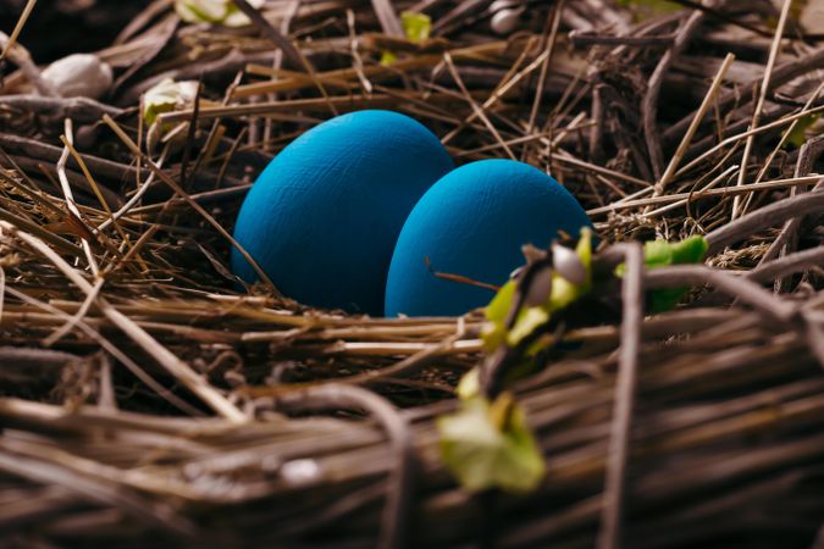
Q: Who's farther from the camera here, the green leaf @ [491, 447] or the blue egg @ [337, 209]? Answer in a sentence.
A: Of the green leaf @ [491, 447] and the blue egg @ [337, 209], the more distant from the viewpoint is the blue egg.
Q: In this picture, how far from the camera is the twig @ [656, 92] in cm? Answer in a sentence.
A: The distance between the lens and the twig @ [656, 92] is 43.6 centimetres.
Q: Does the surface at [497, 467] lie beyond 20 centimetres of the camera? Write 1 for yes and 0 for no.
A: 1
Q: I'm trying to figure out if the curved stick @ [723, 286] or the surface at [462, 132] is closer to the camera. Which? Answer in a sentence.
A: Comparing the curved stick @ [723, 286] with the surface at [462, 132], the nearer to the camera is the curved stick @ [723, 286].
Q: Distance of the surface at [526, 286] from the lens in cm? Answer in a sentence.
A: Seen from the camera, the surface at [526, 286] lies at a depth of 30.1 centimetres.
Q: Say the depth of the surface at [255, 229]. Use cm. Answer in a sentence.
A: The distance between the lens and the surface at [255, 229] is 39.2 centimetres.
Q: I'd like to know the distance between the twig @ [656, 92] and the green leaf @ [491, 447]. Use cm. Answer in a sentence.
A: The distance of the twig @ [656, 92] from the green leaf @ [491, 447] is about 19.5 centimetres.
